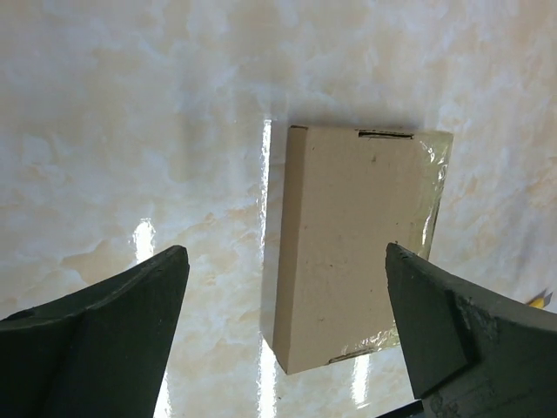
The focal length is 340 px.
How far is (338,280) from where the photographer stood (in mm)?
271

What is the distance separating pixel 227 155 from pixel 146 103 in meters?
0.06

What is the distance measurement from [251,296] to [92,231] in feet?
0.42

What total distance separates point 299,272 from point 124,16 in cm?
19.8

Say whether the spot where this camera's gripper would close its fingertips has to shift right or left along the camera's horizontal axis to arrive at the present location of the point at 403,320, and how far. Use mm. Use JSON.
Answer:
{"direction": "right", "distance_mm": 44}

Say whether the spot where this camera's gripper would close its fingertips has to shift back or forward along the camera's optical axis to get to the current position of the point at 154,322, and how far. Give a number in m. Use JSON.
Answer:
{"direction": "back", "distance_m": 0.037}

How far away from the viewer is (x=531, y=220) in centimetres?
41.5

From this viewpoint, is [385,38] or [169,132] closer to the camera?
[169,132]

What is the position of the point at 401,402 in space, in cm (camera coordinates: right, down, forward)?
(14.6, 23.7, 41.3)

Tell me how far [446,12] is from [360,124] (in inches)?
4.71

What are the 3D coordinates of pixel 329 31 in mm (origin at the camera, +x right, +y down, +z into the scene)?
(34, -128, 244)

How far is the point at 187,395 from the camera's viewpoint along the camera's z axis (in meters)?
0.28

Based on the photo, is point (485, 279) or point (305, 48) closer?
point (305, 48)

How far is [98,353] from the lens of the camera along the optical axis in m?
0.08

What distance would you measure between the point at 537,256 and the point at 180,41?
49.3 centimetres

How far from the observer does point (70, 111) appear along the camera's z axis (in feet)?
0.64

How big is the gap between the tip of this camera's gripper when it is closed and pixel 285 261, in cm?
12.1

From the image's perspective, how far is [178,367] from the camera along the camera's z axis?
0.27 m

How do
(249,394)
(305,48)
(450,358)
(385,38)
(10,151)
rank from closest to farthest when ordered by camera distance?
(450,358) < (10,151) < (305,48) < (385,38) < (249,394)

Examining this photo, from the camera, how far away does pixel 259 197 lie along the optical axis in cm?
25.9

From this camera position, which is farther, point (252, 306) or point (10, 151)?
point (252, 306)

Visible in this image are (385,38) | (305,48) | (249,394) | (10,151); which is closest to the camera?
(10,151)

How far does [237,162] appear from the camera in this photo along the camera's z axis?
24.4 centimetres

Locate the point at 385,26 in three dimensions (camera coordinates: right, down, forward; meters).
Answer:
(0.079, -0.142, 0.261)

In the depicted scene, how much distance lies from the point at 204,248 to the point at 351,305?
0.426 feet

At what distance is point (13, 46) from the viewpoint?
0.583 ft

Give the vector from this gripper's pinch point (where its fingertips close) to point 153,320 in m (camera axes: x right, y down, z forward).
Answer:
(-0.044, 0.018, -0.038)
